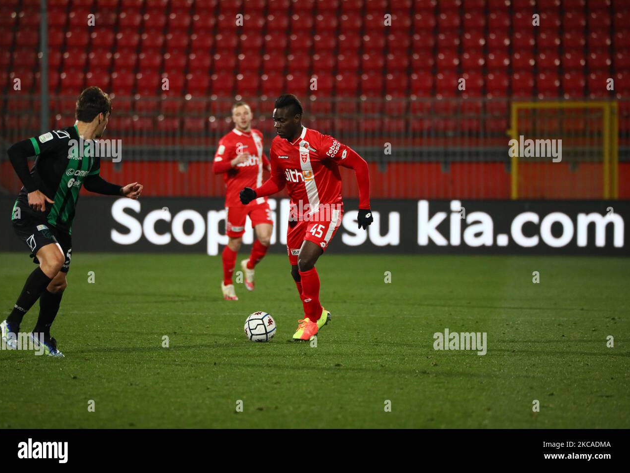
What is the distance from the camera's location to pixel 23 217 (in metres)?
5.58

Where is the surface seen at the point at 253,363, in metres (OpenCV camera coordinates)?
(-0.38, 0.79, 5.38)

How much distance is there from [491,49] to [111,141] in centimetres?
848

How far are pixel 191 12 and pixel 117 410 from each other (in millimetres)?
16592

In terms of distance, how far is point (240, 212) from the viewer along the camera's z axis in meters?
9.42

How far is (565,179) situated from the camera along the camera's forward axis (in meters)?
14.9

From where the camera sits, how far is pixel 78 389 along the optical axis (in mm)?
4636

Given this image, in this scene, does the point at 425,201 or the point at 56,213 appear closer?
the point at 56,213

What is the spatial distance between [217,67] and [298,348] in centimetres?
1335

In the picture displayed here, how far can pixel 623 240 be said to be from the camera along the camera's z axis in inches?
548

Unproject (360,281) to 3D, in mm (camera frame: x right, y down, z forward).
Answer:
(564, 561, 10696)

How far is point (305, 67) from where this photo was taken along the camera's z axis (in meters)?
18.2

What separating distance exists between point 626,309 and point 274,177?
3.92 m

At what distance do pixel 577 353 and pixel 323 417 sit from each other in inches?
101

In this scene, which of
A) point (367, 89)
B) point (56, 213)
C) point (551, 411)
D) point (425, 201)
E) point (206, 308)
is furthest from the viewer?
point (367, 89)

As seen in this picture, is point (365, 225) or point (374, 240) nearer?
point (365, 225)

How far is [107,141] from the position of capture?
47.7 ft

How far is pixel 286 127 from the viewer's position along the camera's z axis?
6.28m

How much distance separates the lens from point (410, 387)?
4.74m

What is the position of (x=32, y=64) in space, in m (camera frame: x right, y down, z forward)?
(-5.97, -3.64, 18.20)

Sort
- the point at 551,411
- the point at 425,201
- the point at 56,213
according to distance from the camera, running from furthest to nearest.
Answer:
the point at 425,201, the point at 56,213, the point at 551,411

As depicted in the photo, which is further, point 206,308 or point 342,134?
point 342,134
